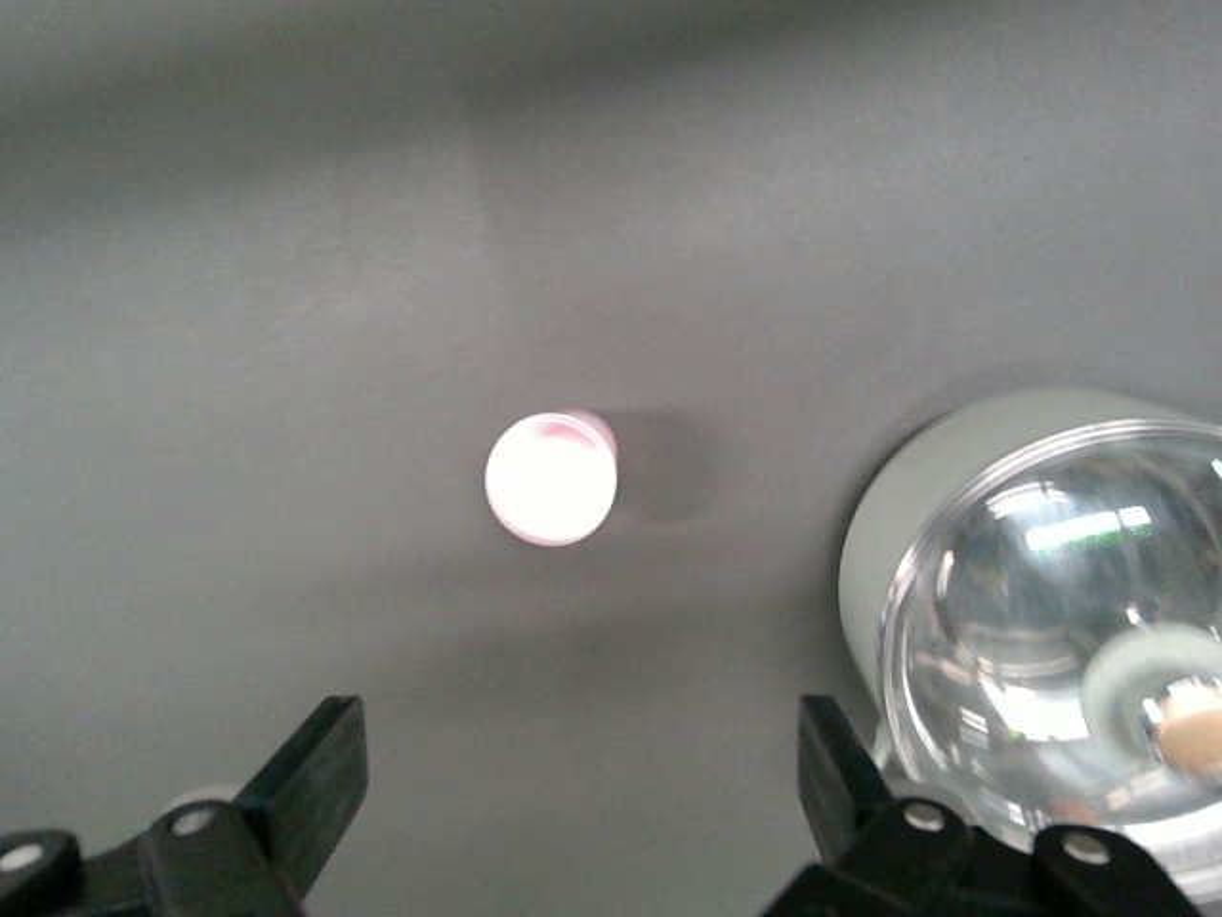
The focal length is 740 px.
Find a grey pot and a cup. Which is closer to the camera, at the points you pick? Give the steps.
Grey pot: pixel (955, 476), depth: about 38.0 cm
Cup: pixel (550, 476), depth: about 46.4 cm
Depths: 38.0 < 46.4
Closer to the camera: grey pot
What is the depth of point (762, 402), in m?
0.492
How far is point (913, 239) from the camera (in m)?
0.461
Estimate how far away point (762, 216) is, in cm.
46.9
